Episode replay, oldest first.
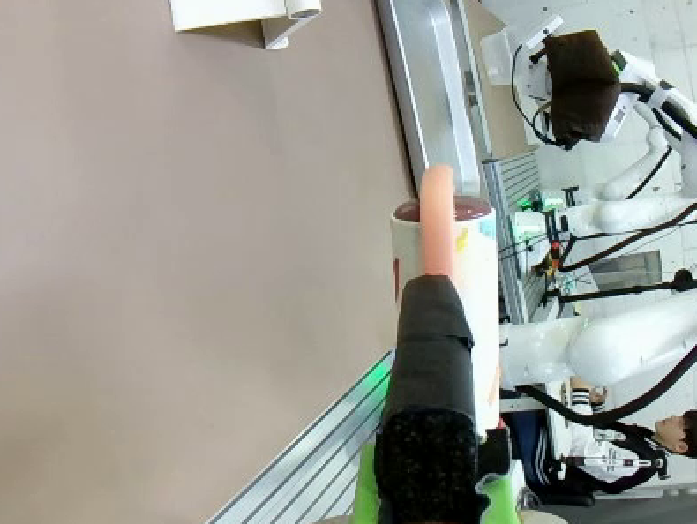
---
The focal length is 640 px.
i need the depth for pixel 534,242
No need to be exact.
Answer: 226 centimetres.
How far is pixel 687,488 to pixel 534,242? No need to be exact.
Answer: 281 centimetres.
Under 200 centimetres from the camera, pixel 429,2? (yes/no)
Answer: Yes.
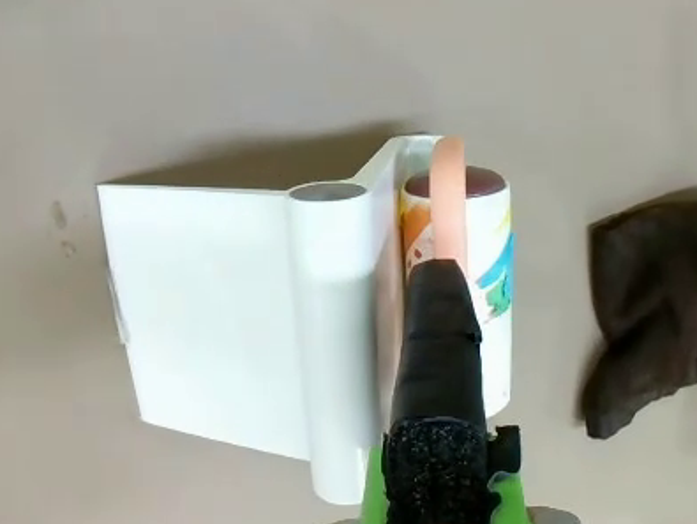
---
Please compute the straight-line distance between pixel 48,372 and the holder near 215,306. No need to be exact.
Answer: 8 centimetres.
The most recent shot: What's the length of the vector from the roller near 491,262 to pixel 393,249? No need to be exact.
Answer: 5 centimetres.
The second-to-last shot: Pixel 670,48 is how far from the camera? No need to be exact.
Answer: 341 centimetres.
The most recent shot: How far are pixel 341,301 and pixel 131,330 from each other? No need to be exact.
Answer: 10 centimetres.
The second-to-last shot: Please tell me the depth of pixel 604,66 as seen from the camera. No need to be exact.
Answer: 82 centimetres.
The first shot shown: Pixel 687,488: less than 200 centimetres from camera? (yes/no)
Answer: No.
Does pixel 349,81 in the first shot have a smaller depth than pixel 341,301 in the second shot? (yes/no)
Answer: No.
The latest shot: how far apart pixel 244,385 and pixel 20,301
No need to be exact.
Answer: 9 centimetres.
